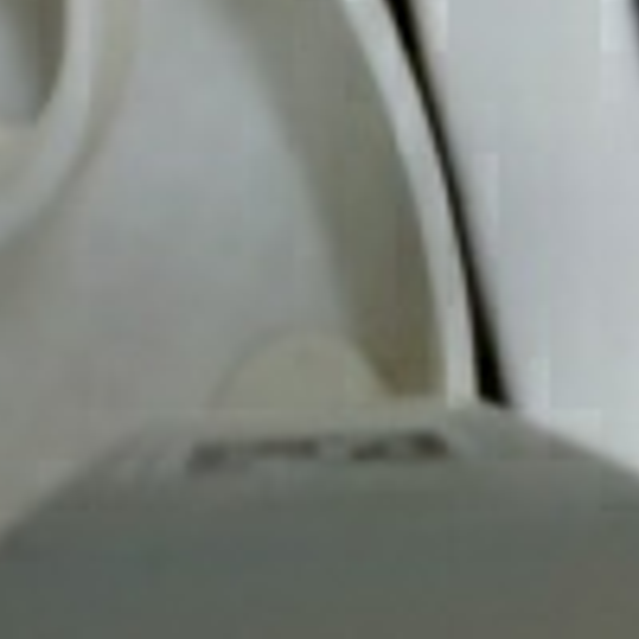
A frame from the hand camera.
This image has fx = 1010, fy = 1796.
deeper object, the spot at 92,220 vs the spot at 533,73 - The spot at 92,220
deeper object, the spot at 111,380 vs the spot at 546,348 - The spot at 111,380
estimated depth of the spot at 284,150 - 13 cm
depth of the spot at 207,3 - 13 cm
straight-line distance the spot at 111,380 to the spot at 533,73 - 6 cm
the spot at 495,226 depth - 11 cm
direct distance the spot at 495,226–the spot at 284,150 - 3 cm
